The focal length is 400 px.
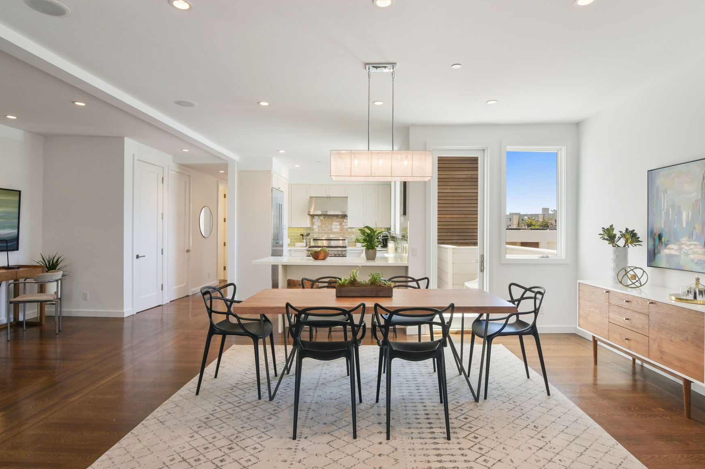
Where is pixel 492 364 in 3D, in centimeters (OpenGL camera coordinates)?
(137, -127, -394)

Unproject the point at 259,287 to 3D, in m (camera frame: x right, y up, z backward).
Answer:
(-1.67, -0.96, -7.36)

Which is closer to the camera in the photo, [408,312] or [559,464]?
[559,464]

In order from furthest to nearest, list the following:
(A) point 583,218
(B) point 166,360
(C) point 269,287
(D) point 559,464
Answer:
(C) point 269,287 → (A) point 583,218 → (B) point 166,360 → (D) point 559,464

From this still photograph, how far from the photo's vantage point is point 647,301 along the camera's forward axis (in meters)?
3.14

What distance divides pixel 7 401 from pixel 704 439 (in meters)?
4.85

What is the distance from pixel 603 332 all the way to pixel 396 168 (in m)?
2.47

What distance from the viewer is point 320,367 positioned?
154 inches

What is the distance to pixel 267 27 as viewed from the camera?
2760mm

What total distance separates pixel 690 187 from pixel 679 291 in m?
0.87

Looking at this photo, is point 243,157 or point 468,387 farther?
point 243,157

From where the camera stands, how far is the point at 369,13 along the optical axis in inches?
101

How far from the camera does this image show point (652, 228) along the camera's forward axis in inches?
146

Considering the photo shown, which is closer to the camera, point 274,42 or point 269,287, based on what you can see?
point 274,42

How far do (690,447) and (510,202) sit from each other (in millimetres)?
3227

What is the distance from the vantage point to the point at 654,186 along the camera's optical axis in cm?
367

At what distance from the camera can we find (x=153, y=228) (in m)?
6.89

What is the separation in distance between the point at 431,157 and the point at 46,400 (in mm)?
3651

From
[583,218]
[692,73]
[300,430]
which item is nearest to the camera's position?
[300,430]

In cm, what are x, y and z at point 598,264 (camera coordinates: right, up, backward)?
(286, -35, -462)

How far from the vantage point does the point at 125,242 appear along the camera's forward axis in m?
6.08

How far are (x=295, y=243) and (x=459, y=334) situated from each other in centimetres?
559

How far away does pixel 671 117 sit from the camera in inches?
138
